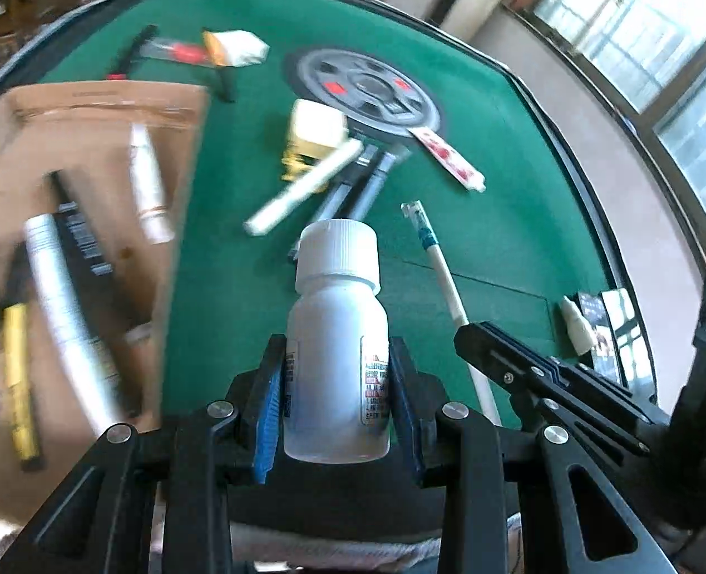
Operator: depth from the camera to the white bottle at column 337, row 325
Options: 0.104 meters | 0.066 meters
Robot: 0.104 meters
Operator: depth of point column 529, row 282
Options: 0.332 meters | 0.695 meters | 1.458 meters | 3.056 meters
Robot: 0.332 meters
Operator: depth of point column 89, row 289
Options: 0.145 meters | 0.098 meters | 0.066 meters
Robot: 0.145 meters
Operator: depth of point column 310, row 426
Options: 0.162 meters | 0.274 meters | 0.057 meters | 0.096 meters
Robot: 0.096 meters
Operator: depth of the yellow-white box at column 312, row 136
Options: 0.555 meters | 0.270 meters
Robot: 0.270 meters
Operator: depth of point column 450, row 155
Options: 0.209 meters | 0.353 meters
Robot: 0.353 meters
